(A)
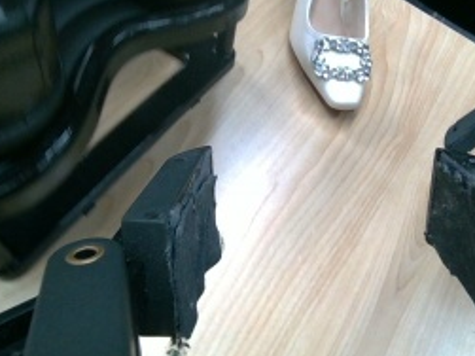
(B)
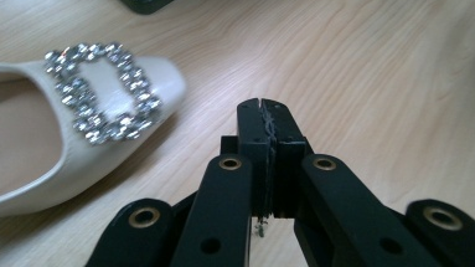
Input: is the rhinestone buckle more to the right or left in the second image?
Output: Left.
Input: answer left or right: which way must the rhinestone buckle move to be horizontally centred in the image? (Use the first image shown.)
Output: Left.
